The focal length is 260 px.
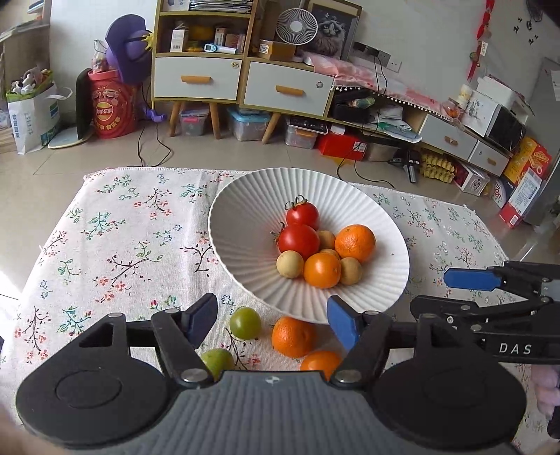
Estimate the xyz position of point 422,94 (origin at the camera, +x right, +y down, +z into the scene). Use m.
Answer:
(0.796, -0.769, 1.052)

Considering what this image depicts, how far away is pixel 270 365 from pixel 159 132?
1.194 metres

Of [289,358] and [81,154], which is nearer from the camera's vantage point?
[289,358]

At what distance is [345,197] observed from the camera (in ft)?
1.027

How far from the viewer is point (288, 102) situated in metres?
0.994

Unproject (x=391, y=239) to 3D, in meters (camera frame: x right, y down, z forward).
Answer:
(0.132, 0.000, 0.269)

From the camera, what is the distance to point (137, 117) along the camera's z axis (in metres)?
1.059

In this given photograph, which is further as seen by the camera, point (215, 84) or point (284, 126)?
point (284, 126)

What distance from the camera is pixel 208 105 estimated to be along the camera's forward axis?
40.70 inches

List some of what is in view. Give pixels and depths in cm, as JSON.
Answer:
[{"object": "green fruit", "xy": [244, 317], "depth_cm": 19.5}]

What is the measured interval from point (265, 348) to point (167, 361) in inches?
5.86

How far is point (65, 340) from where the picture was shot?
160 millimetres

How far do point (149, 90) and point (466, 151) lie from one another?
5.790ft

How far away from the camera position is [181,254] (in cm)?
24.9

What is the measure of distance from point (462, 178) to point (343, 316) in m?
1.789

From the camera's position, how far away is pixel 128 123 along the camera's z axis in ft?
3.316

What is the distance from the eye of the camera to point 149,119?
105.6 centimetres

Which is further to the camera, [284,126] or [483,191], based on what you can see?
[483,191]
